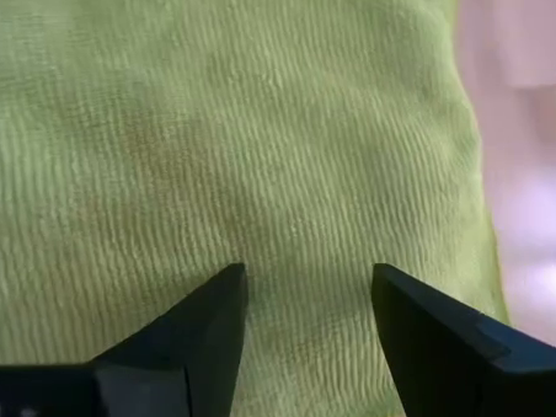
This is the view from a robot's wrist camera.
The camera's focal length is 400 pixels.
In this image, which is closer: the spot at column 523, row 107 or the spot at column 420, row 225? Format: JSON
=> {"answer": "spot at column 420, row 225"}
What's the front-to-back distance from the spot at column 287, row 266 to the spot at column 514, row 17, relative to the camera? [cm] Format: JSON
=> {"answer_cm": 4.4}
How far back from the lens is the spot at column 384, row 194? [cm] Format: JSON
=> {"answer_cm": 11.9}
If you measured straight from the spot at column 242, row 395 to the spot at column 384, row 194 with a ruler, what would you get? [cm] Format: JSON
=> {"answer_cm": 6.9}
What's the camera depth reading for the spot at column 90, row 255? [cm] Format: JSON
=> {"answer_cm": 9.6}
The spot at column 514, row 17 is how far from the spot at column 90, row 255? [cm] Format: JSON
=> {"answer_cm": 16.9}
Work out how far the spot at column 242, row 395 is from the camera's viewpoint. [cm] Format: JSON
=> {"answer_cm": 10.5}
